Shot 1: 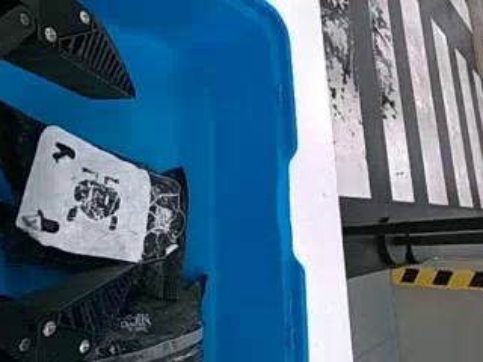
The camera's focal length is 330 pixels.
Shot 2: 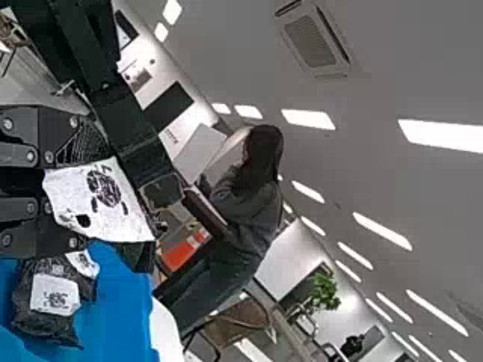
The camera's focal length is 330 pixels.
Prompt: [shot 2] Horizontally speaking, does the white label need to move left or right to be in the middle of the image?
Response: right

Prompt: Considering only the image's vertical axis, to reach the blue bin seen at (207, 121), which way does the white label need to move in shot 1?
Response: up

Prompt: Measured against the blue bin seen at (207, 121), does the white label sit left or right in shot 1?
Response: left

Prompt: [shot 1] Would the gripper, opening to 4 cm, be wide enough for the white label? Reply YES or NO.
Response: NO

